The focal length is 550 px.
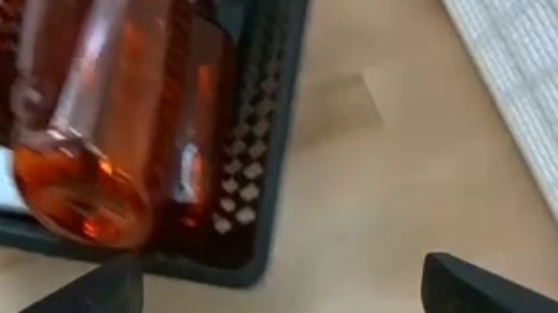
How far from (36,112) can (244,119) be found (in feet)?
0.217

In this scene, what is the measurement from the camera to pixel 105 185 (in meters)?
0.132

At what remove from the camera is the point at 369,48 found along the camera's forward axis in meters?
0.228

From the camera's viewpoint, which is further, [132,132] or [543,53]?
[543,53]

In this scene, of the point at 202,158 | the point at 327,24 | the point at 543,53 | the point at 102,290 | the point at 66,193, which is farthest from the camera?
the point at 327,24

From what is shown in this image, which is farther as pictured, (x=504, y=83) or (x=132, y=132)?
(x=504, y=83)

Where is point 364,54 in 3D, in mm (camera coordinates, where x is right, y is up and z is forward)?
(34, 41, 227)

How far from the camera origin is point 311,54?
0.728 feet

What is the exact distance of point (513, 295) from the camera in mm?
86

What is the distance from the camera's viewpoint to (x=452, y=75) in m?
0.234

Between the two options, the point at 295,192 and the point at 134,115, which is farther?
the point at 295,192

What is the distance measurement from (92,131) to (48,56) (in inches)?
1.32

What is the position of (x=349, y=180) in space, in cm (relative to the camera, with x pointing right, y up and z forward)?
(2.6, -0.9, 21.0)

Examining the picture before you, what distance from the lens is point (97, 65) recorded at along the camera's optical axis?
13.7 cm

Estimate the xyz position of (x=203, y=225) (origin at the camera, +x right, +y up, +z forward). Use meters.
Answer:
(-0.022, -0.020, 0.158)

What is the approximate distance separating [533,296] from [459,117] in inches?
5.93

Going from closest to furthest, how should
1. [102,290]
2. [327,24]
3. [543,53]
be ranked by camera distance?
[102,290] → [543,53] → [327,24]

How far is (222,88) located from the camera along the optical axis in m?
0.177

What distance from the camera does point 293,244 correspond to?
0.198 meters

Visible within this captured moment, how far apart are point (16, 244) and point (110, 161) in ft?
0.109

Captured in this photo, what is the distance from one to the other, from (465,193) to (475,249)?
0.022m

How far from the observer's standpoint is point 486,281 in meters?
0.091

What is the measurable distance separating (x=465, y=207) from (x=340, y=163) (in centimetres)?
5.3
